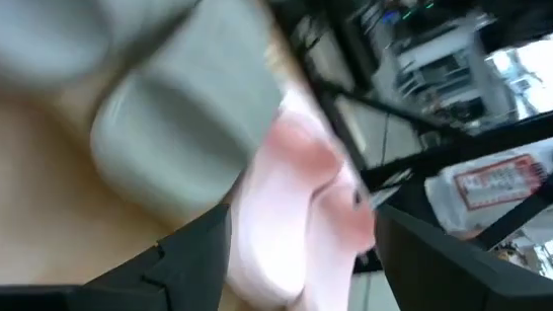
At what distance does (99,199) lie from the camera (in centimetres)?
21.8

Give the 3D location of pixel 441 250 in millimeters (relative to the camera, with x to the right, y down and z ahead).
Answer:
(36, 21, 72)

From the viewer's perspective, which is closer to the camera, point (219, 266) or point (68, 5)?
point (219, 266)

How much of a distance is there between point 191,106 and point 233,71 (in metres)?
0.04

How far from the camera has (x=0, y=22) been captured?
5.12 inches

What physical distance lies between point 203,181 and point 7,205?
105 millimetres

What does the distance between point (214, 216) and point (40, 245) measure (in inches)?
5.84

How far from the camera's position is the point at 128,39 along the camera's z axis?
177 mm

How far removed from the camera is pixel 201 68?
0.623ft

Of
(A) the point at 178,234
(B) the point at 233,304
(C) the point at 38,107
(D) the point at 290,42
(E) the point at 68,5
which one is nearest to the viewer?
(A) the point at 178,234

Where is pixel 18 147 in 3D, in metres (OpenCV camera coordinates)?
(-0.150, -0.005, 0.188)

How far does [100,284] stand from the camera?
56 mm

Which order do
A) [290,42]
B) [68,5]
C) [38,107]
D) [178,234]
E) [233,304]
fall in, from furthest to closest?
[290,42], [233,304], [38,107], [68,5], [178,234]

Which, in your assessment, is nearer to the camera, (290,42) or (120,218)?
(120,218)

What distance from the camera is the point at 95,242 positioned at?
0.21 m

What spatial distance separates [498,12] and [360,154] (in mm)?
434

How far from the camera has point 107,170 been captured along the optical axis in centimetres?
16.1

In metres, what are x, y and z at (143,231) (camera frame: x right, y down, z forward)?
(-0.098, 0.056, 0.238)

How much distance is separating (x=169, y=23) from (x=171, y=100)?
0.175 ft

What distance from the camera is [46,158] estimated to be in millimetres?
198

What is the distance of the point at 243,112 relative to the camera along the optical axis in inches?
8.30

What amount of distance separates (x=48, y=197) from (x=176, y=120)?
0.302 ft
